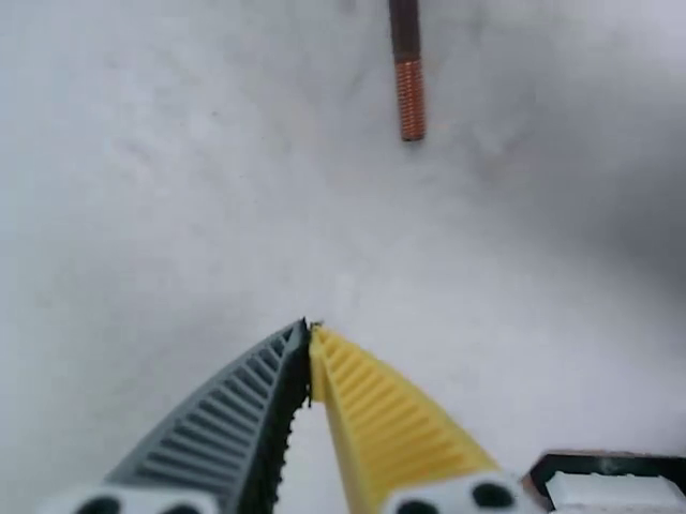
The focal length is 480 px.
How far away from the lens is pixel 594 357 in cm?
20.2

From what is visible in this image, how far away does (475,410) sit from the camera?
8.53 inches

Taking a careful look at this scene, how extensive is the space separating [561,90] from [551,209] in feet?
0.143

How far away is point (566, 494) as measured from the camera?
0.647ft

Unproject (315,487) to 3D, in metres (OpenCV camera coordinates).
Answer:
(-0.015, 0.112, 0.239)

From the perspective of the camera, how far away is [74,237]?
8.69 inches

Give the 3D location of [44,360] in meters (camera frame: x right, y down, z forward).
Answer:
(-0.149, 0.049, 0.241)

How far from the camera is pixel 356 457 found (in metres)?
0.091

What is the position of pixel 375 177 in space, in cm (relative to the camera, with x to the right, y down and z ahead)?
(1.2, -3.4, 19.4)

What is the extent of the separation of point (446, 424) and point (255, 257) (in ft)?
0.437

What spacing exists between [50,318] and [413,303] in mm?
173

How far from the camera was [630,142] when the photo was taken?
178 mm

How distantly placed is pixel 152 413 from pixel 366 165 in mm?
160

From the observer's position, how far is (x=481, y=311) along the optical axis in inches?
8.01

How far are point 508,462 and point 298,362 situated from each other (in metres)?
0.151

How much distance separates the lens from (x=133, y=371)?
23.4 centimetres

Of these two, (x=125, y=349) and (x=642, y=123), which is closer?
(x=642, y=123)

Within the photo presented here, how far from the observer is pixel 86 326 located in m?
0.232

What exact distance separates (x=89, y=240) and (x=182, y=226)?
0.152 feet
